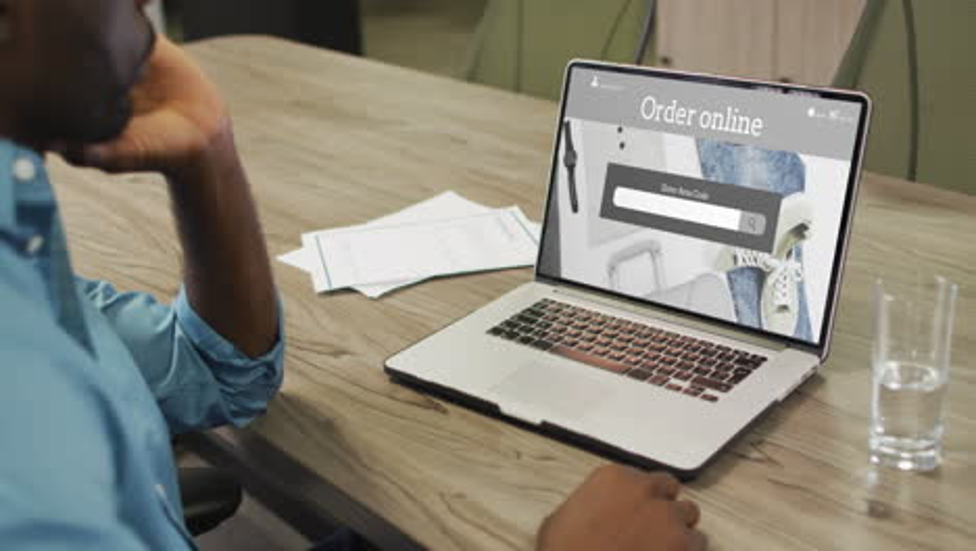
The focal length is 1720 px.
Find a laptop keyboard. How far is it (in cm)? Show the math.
Position in the image: (630, 349)
Edge pixels: (491, 328), (747, 376)
Span in the image = √((747 − 491)² + (376 − 328)²) = 260 px
Physical span ≈ 23.3 cm
Distance from the camera = focal length × physical span / span in the image = 1720 × 23.3 / 260 = 154.1 cm
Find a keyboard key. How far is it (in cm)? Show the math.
Position in the image: (589, 360)
Edge pixels: (551, 349), (626, 370)
Span in the image = √((626 − 551)² + (370 − 349)²) = 78 px
Physical span ≈ 6.9 cm
Distance from the camera = focal length × physical span / span in the image = 1720 × 6.9 / 78 = 152.2 cm
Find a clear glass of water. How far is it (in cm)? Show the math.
Position in the image: (910, 370)
Edge pixels: (904, 468), (918, 280)
Span in the image = √((918 − 904)² + (468 − 280)²) = 189 px
Physical span ≈ 15.3 cm
Distance from the camera = focal length × physical span / span in the image = 1720 × 15.3 / 189 = 139.2 cm
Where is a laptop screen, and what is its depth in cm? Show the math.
Position in the image: (705, 197)
Edge pixels: (555, 163), (843, 226)
Span in the image = √((843 − 555)² + (226 − 163)²) = 295 px
Physical span ≈ 26.7 cm
Distance from the camera = focal length × physical span / span in the image = 1720 × 26.7 / 295 = 155.7 cm
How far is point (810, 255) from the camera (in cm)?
150.0
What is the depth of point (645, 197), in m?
1.595
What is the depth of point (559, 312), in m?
1.607
